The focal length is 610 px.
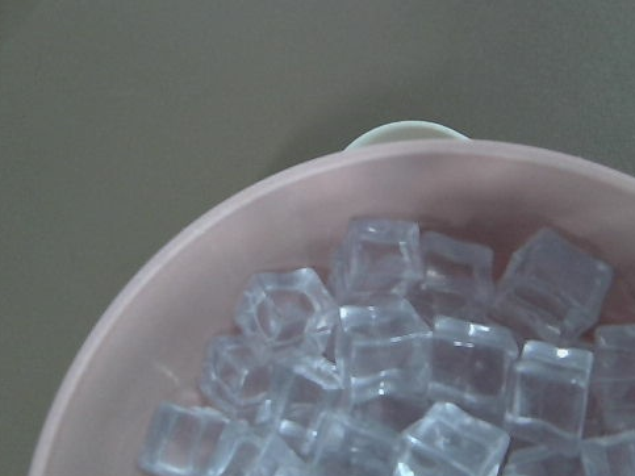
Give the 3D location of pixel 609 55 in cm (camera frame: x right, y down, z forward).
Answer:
(11.5, -7.2, 23.2)

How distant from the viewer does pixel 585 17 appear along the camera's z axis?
9.28 inches

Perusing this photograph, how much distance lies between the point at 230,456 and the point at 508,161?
0.365 feet

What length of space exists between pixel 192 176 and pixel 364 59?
0.299 feet

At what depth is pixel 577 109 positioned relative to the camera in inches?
9.16

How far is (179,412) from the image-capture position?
0.184 m

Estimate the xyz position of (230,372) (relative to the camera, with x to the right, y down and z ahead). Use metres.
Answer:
(-0.026, 0.040, 0.186)

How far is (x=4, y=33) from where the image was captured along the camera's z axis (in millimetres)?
305

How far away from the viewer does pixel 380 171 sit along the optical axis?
0.158 m

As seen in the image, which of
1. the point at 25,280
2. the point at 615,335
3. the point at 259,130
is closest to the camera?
the point at 615,335

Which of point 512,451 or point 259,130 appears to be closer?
point 512,451

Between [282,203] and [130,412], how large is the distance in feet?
0.244

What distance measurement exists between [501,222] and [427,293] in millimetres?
30

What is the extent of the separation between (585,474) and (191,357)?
0.115 meters

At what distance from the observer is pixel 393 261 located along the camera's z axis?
0.594 feet

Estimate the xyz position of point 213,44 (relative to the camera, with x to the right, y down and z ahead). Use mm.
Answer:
(-47, -88, 275)

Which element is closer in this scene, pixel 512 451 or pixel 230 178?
pixel 512 451

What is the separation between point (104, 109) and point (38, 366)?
119 mm

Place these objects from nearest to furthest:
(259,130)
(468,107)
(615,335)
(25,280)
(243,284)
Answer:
(615,335) → (243,284) → (468,107) → (259,130) → (25,280)

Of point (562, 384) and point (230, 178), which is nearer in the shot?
point (562, 384)

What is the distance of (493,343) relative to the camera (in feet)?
0.565

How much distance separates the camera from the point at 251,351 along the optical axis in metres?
0.186

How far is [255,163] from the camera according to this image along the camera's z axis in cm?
26.4
